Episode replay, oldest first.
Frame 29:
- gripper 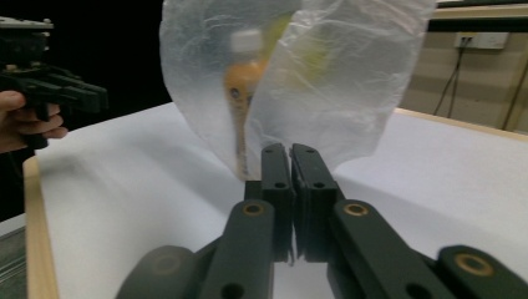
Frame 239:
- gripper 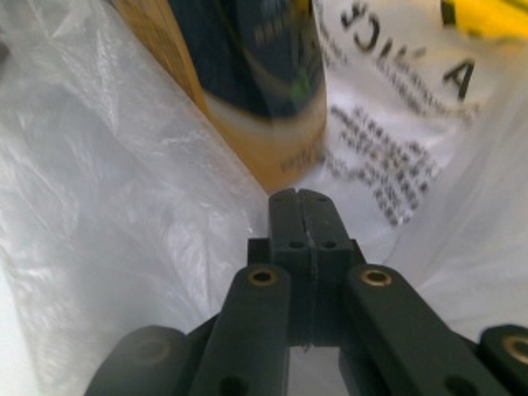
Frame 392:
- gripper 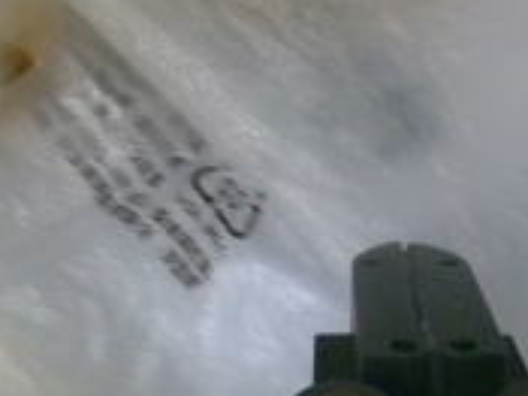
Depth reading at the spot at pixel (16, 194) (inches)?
Maybe 6.1 inches.
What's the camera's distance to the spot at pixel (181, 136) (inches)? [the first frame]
Roughly 18.4 inches.
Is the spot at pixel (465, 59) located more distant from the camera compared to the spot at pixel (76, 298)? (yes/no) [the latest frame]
Yes
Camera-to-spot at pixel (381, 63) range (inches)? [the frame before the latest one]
It's 6.7 inches away.
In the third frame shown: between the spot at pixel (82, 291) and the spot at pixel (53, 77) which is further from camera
The spot at pixel (53, 77).
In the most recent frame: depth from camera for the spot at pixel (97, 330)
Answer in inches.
Approximately 5.4 inches.
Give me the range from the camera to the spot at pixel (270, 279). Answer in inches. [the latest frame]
5.5 inches.
